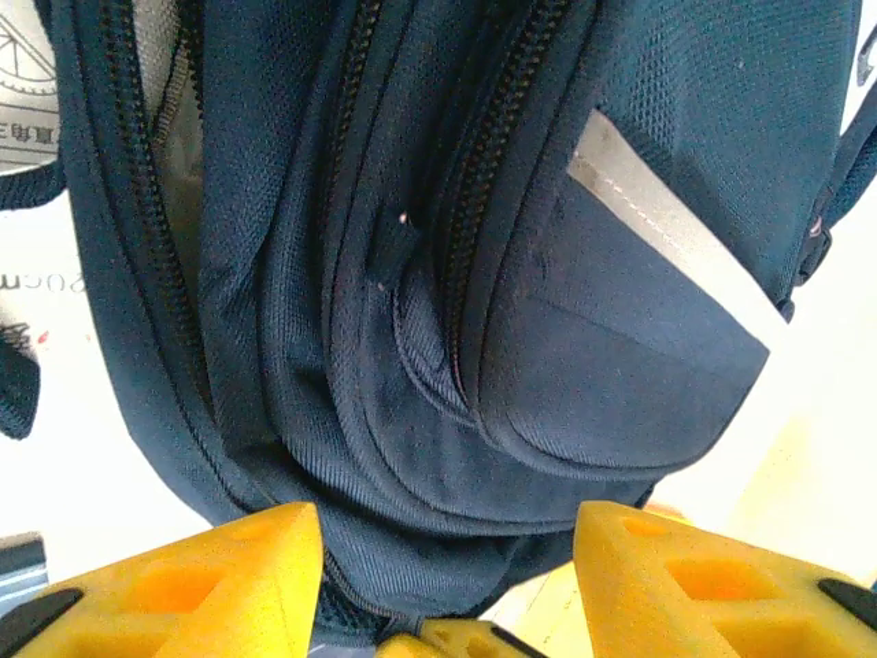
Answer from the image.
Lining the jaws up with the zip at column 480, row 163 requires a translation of 0.6 centimeters to the right and 5.6 centimeters up.
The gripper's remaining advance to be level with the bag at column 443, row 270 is 3.4 centimeters.
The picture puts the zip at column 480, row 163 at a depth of 9.9 centimeters.
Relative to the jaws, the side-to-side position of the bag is 0.1 centimeters to the left.
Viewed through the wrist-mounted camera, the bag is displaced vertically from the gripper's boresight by 3.5 centimeters up.
